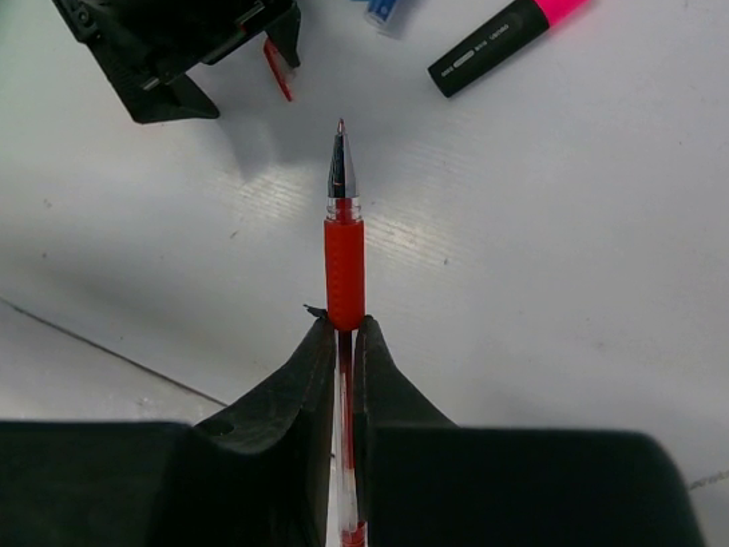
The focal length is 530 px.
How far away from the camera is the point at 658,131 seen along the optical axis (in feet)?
0.98

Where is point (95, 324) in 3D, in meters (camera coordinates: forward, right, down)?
(0.384, -0.197, 0.037)

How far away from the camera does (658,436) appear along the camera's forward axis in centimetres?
28.7

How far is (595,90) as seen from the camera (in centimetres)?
30.9

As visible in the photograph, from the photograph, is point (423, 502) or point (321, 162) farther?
point (321, 162)

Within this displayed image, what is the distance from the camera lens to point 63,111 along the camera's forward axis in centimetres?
40.8

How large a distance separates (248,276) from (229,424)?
286 millimetres

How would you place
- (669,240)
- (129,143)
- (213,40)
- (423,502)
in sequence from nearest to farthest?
(423,502) < (213,40) < (669,240) < (129,143)

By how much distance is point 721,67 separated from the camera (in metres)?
0.29

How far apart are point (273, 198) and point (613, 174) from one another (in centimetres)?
21.4

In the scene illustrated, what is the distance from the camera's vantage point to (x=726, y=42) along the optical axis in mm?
294

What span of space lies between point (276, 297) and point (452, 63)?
0.19 meters

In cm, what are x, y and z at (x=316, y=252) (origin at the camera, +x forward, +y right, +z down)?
(34.5, -3.2, -1.4)

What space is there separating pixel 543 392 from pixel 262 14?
10.28 inches

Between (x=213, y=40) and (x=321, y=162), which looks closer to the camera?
(x=213, y=40)

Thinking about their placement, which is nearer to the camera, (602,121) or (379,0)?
(602,121)

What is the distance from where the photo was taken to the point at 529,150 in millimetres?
316

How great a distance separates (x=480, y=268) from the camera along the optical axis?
318 millimetres

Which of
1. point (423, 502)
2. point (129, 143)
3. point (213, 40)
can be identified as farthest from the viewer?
point (129, 143)

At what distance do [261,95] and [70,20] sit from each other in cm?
12.1

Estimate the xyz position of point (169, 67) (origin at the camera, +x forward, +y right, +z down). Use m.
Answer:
(0.275, -0.104, -0.109)

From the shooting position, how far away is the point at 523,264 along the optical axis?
0.31 metres

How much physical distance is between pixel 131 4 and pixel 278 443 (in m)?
0.24
